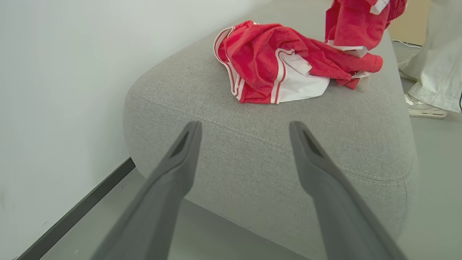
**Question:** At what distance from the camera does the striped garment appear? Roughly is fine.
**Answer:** About 35 cm.

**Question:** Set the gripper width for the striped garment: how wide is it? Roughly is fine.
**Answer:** About 11 cm.

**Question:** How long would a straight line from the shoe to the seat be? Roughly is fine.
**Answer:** About 99 cm.

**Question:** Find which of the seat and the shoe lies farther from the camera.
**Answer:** The shoe.

